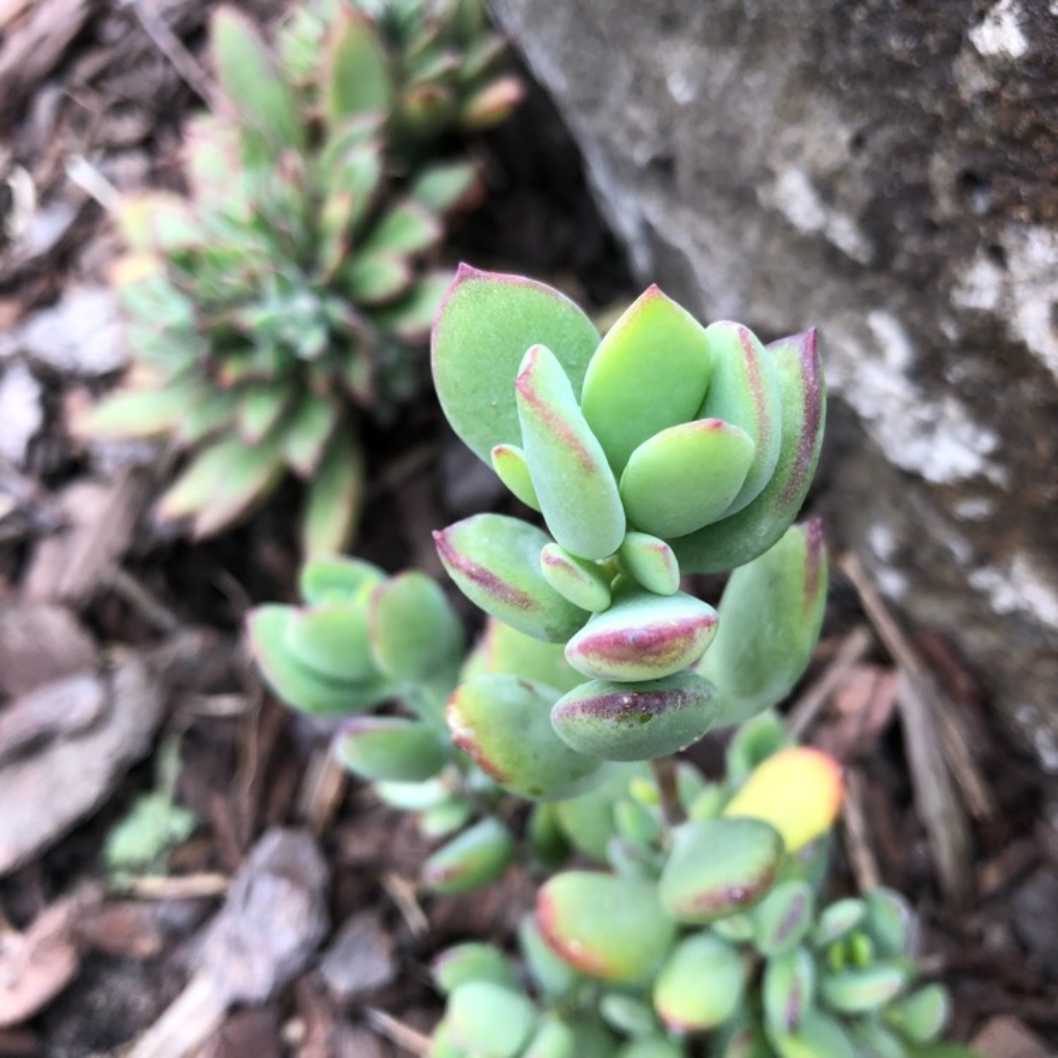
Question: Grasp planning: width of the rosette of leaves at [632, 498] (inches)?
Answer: Roughly 2.7 inches.

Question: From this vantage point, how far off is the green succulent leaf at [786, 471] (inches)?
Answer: 8.6 inches or so.

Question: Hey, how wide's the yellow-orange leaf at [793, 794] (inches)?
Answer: It's about 0.7 inches across.

